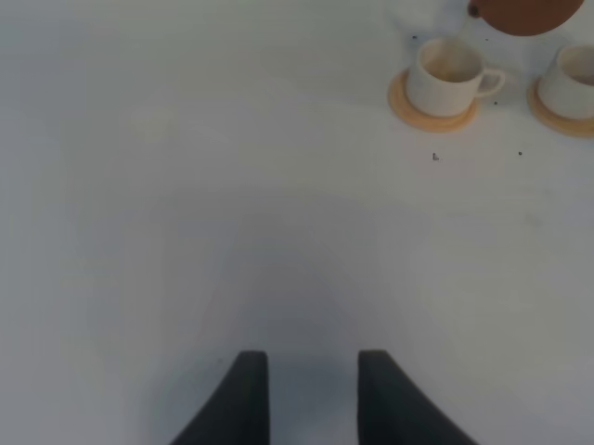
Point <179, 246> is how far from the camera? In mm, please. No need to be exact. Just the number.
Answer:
397
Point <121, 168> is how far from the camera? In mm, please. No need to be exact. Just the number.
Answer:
430
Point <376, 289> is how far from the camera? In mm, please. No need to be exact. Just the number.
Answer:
385
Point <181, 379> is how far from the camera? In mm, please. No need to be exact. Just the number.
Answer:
349
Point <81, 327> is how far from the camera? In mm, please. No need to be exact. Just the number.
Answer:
364
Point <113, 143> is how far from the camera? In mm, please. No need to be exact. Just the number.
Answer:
443
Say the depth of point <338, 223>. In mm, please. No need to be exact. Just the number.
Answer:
411
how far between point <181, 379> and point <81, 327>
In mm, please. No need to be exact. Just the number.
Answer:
75
